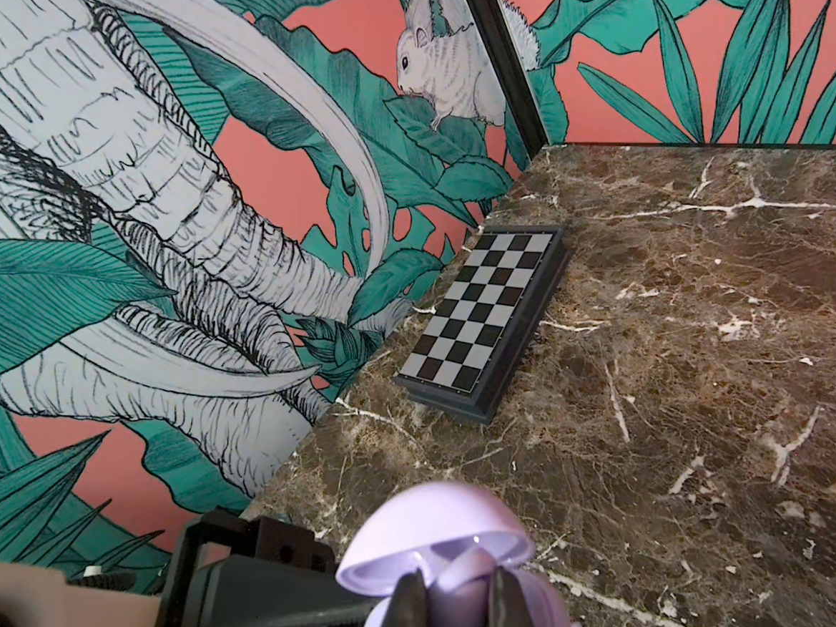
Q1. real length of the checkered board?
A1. In the real world, the longest dimension of the checkered board is about 250 millimeters.

